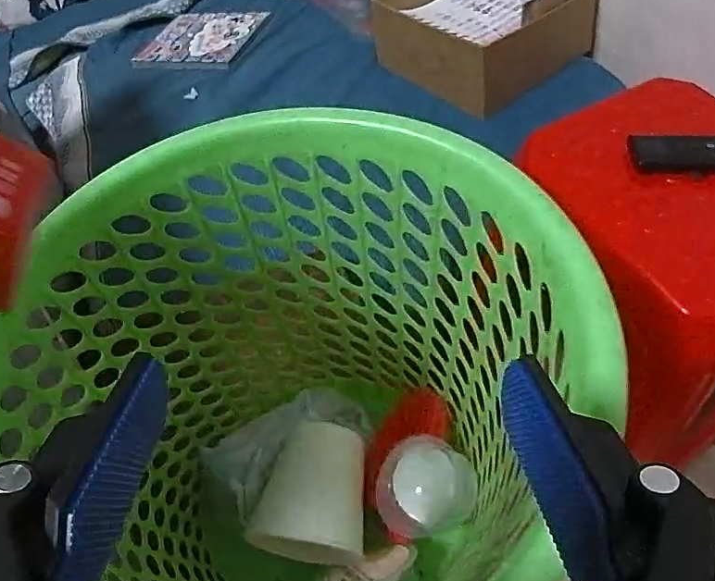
camera to the spot at x=26, y=406 distance pls
Measure in millimetres. Roughly is fine.
232 millimeters.
camera to the spot at x=197, y=247 distance pls
Measure in millimetres. Roughly is fine.
314 millimeters.
camera to the spot at x=677, y=256 distance pls
Measure in millimetres. Roughly is fine.
409 millimeters.
